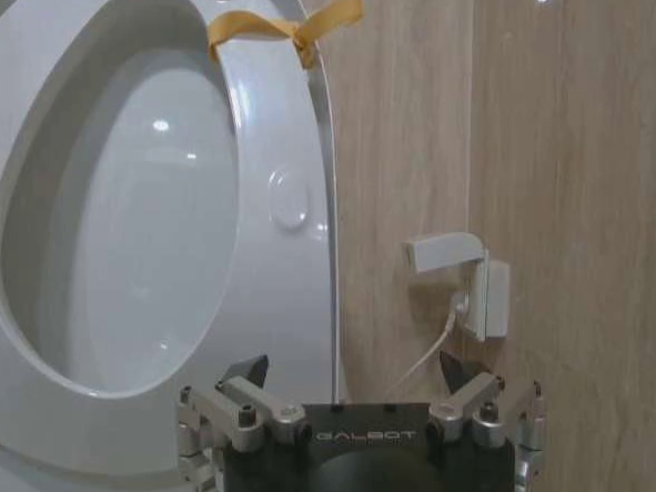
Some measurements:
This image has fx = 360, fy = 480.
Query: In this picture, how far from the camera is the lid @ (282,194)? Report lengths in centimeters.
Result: The lid @ (282,194) sits about 31.2 cm away.
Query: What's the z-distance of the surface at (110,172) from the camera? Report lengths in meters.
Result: Depth: 0.376 m.
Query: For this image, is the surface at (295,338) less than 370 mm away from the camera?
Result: Yes.
